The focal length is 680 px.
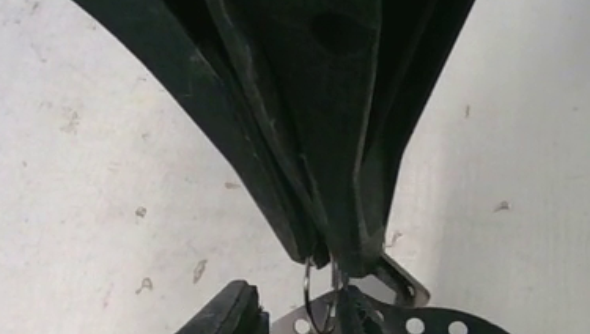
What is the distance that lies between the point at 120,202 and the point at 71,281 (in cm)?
4.2

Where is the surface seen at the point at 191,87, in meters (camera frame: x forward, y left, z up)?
(0.115, 0.017, 0.013)

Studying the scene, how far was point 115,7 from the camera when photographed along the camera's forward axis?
9.9 centimetres

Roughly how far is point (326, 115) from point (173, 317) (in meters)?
0.186

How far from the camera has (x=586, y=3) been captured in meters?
0.312

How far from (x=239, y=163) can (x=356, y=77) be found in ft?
0.124

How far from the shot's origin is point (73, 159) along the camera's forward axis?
33.7cm

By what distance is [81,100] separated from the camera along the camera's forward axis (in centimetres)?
35.9

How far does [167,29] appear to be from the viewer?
0.332 ft

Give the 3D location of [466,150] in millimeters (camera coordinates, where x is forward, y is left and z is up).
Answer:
(283, -72, 7)

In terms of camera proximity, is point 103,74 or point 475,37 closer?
point 475,37

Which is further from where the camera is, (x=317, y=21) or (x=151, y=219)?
(x=151, y=219)

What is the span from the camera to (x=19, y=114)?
0.365 m

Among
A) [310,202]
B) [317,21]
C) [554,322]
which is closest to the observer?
[317,21]

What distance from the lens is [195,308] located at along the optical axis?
0.894ft

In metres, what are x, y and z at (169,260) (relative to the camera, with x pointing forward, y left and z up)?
(0.288, 0.053, -0.040)

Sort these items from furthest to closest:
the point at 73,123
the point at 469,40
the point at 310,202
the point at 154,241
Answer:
the point at 73,123
the point at 469,40
the point at 154,241
the point at 310,202

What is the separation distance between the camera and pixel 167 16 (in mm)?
97

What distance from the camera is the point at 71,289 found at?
29.3cm

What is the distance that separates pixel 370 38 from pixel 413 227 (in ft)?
0.608

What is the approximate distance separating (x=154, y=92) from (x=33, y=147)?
0.067m

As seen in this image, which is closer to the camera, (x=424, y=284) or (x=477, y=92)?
(x=424, y=284)

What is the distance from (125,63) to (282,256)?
0.502ft
